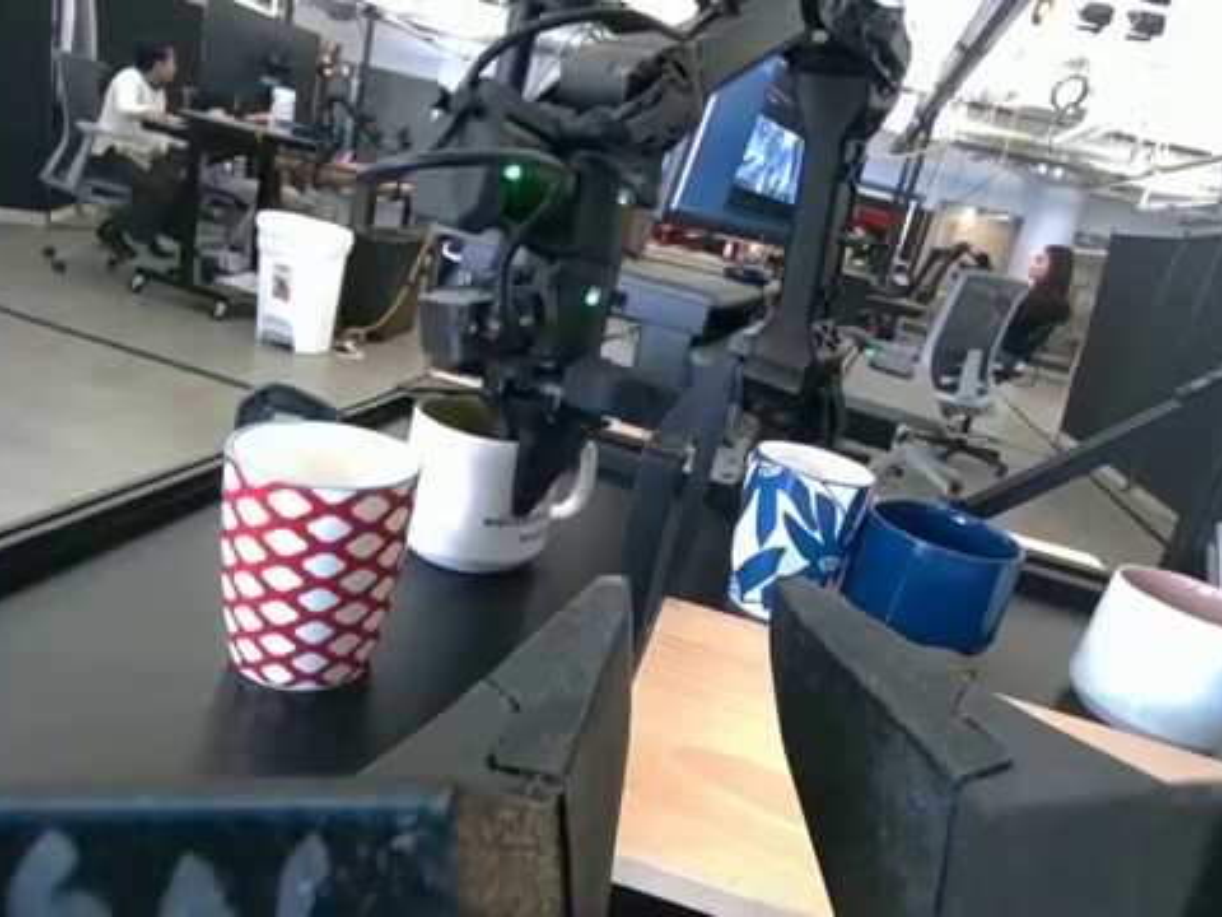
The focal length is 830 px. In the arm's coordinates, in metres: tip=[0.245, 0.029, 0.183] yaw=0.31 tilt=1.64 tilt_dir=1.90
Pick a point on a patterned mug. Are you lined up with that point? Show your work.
Patterned mug: at (316, 551)
Where the gripper would land if lowered vertically: below the picture
Gap right in the picture ~ -0.120 m
Gap up in the picture ~ 0.229 m
Picture right, in the arm's axes = (cos(yaw), sin(yaw)) = (cos(0.31), sin(0.31)) = (0.952, 0.305)
Picture up, in the arm's axes = (-sin(yaw), cos(yaw)) = (-0.305, 0.952)
Move = gap right * picture right + gap up * picture up = -0.120 * (0.952, 0.305) + 0.229 * (-0.305, 0.952) = (-0.184, 0.181) m
Target = tip + move = (0.245, 0.029) + (-0.184, 0.181) = (0.061, 0.210) m
Distance to move = sqrt((-0.184)**2 + 0.181**2) = 0.258 m
Lined up (within 0.02 m)? 0.258 >= 0.02, so no
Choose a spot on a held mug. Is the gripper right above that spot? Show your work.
Held mug: at (479, 485)
Where the gripper would land if lowered vertically: below the picture
Gap right in the picture ~ -0.076 m
Gap up in the picture ~ 0.387 m
Picture right, in the arm's axes = (cos(yaw), sin(yaw)) = (cos(0.31), sin(0.31)) = (0.952, 0.305)
Picture up, in the arm's axes = (-sin(yaw), cos(yaw)) = (-0.305, 0.952)
Move = gap right * picture right + gap up * picture up = -0.076 * (0.952, 0.305) + 0.387 * (-0.305, 0.952) = (-0.190, 0.345) m
Target = tip + move = (0.245, 0.029) + (-0.190, 0.345) = (0.055, 0.374) m
Distance to move = sqrt((-0.190)**2 + 0.345**2) = 0.394 m
Lined up (within 0.02 m)? 0.394 >= 0.02, so no
